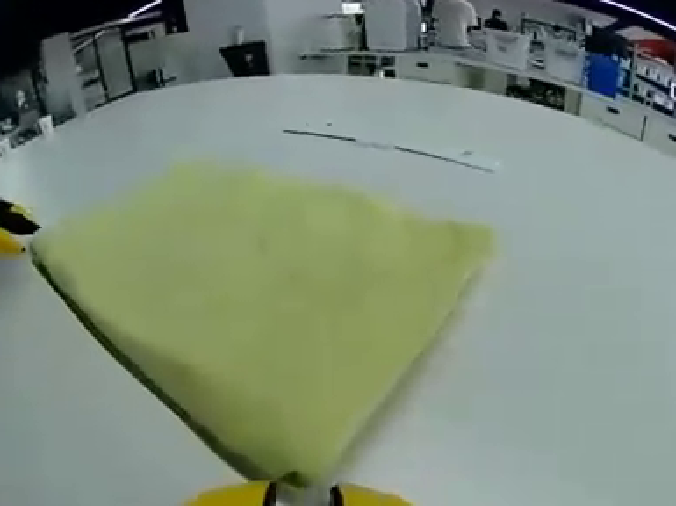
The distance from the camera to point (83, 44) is 4.13 metres.
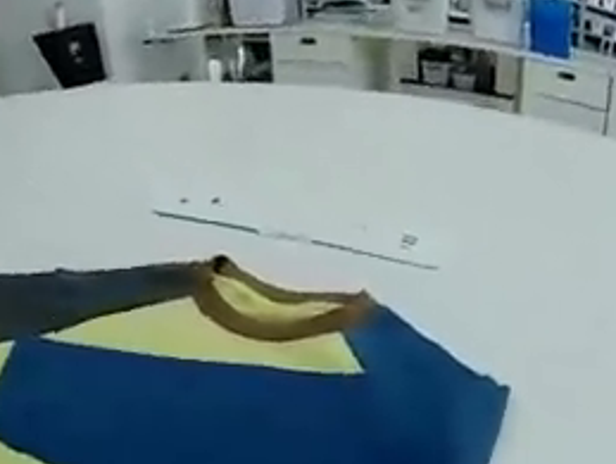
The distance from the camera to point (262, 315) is 0.34 metres.
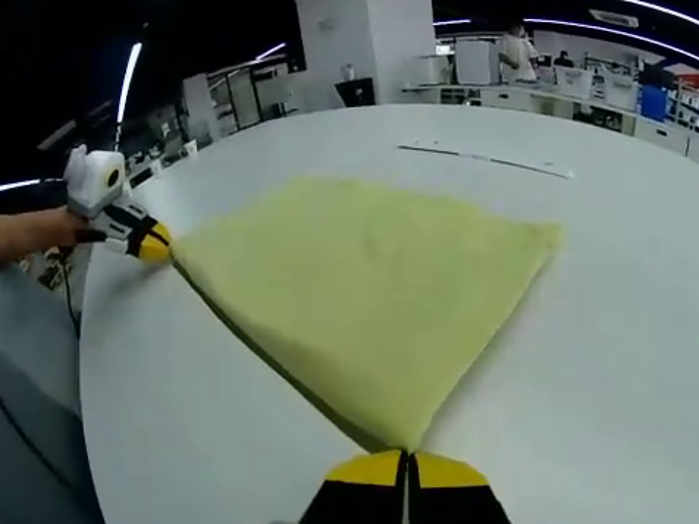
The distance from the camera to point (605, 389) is 0.11 metres.
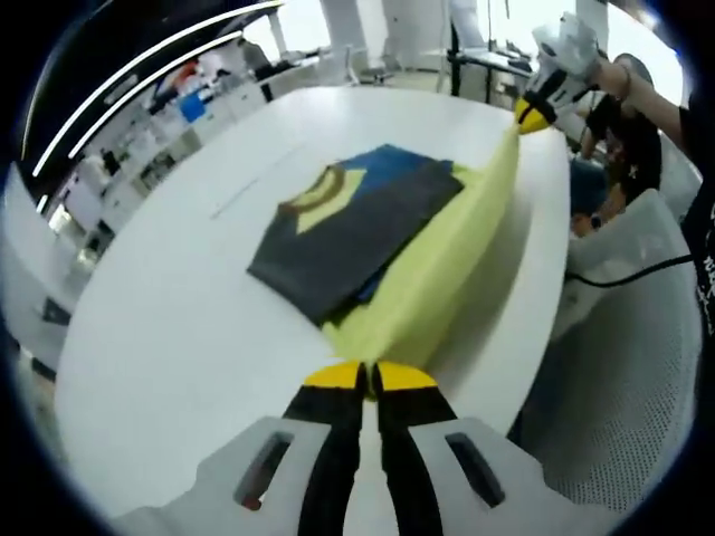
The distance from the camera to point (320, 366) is 0.23 metres.
